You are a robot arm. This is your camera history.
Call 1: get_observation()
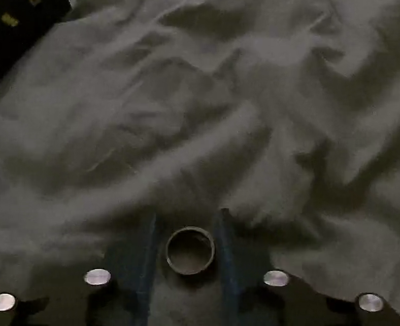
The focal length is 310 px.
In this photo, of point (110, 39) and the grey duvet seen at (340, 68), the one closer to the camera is the grey duvet seen at (340, 68).
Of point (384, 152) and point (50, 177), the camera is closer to point (384, 152).
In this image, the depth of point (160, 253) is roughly 123 mm.
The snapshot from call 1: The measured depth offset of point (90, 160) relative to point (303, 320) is 81 mm.
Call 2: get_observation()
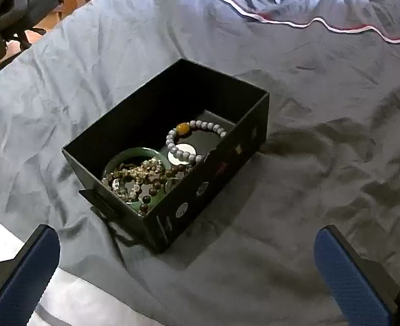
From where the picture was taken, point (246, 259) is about 254 mm away.
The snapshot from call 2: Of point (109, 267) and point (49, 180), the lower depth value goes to point (109, 267).
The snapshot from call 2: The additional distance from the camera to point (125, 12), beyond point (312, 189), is 164 mm.
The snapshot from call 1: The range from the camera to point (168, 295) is 114 mm.
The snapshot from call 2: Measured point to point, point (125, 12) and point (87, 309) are 431 mm apart.
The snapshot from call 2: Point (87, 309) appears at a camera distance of 221 mm.
